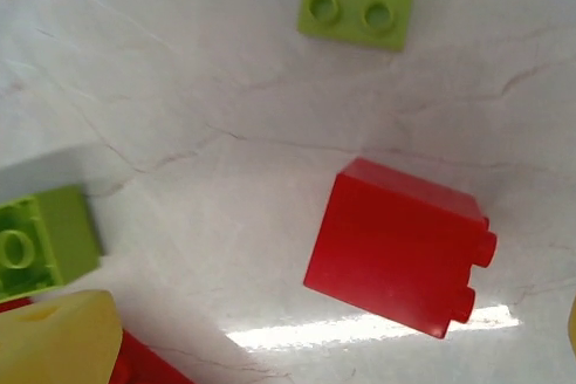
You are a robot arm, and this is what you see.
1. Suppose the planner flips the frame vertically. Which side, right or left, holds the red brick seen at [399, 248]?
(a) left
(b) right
(b)
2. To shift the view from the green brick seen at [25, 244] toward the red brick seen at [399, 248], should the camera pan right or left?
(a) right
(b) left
(a)
